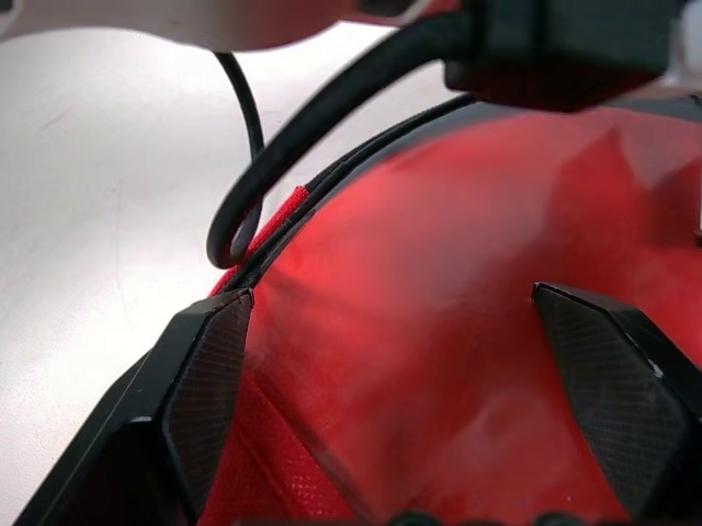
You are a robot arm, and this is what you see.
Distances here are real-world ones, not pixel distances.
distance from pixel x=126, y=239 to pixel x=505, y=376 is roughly 13.7cm
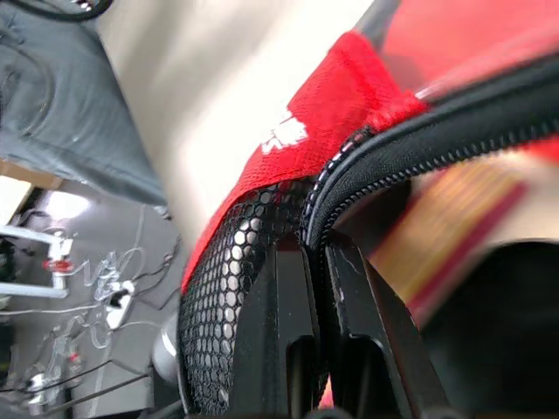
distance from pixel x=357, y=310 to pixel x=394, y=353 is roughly 1.0cm
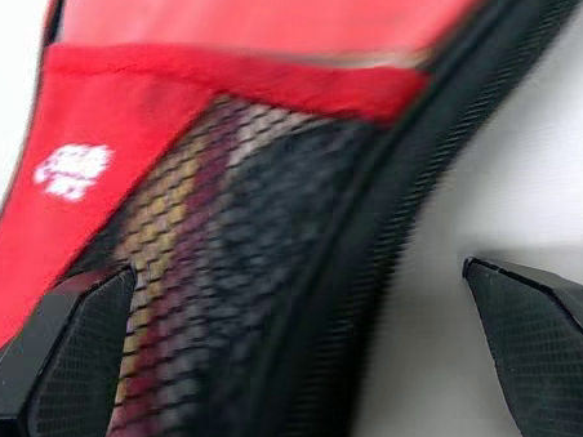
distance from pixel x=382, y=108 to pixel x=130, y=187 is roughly 6.1cm
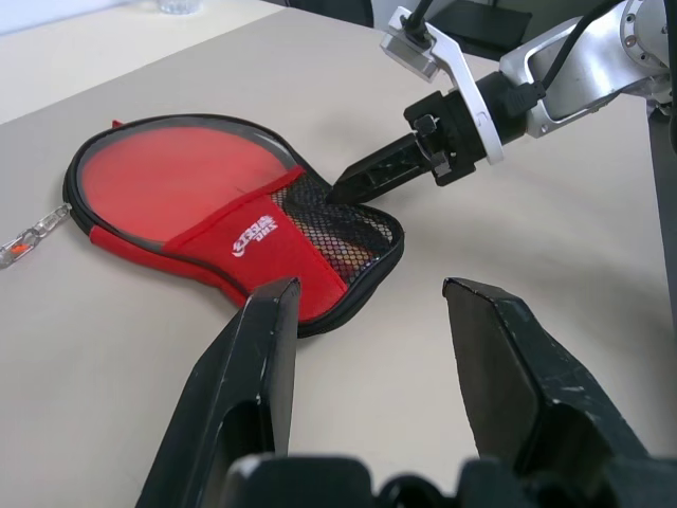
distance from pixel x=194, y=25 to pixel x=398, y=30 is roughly 45.7cm
